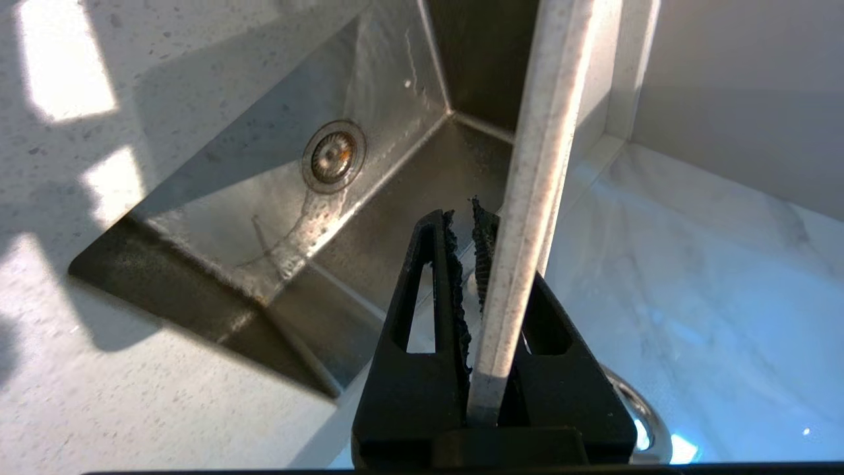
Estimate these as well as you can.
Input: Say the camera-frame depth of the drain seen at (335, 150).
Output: 0.633 m
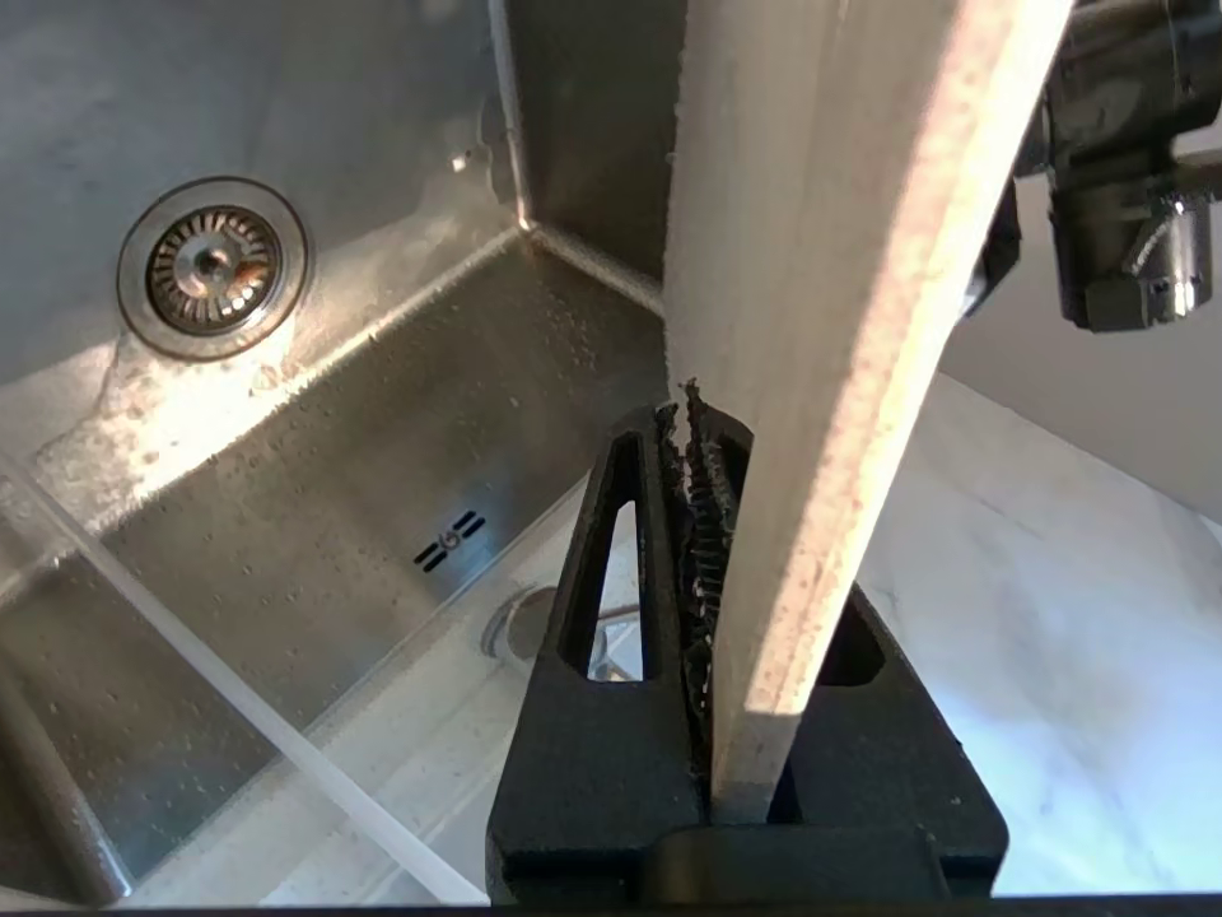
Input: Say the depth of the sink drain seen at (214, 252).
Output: 0.480 m
